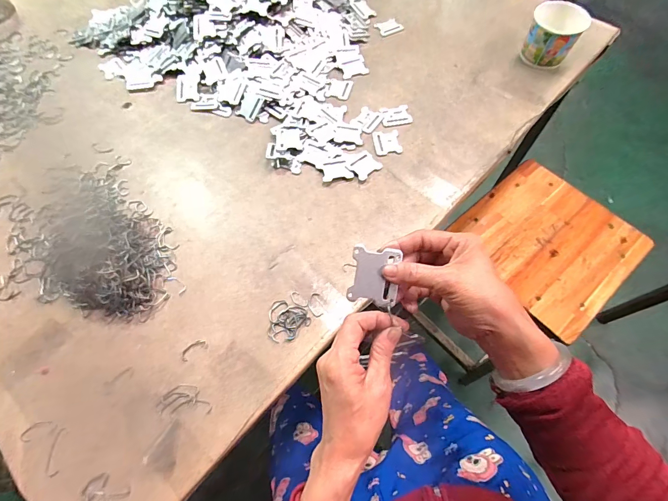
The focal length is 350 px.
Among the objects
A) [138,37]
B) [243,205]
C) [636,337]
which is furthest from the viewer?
[636,337]

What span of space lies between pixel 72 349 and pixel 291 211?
1.145 ft

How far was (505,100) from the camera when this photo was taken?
61.8 cm

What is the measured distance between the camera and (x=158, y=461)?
15.50 inches

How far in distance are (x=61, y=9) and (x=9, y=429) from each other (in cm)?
88.2

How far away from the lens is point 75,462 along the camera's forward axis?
401 millimetres

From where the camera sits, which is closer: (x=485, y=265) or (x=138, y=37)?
(x=485, y=265)

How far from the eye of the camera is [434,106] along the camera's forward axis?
0.618 m

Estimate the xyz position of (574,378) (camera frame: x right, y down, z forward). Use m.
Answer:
(0.186, 0.099, 0.268)

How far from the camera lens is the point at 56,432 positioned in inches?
16.30

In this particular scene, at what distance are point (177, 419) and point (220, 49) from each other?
0.638 metres

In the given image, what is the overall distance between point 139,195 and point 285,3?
17.99 inches

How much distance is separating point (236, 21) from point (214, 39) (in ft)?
0.172

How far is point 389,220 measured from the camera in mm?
525

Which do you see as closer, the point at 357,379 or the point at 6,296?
the point at 357,379

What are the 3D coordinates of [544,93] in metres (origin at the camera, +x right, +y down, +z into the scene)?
(0.376, -0.280, 0.619)

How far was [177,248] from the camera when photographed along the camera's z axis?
1.704ft

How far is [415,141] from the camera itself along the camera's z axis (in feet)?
1.933

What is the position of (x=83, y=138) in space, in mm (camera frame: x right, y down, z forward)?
(-452, -201, 624)

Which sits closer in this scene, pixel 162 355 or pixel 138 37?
pixel 162 355

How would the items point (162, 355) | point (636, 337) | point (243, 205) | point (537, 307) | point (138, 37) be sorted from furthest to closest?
point (636, 337)
point (138, 37)
point (537, 307)
point (243, 205)
point (162, 355)

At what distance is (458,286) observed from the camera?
0.271 m

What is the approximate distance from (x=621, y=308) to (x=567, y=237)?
0.656m
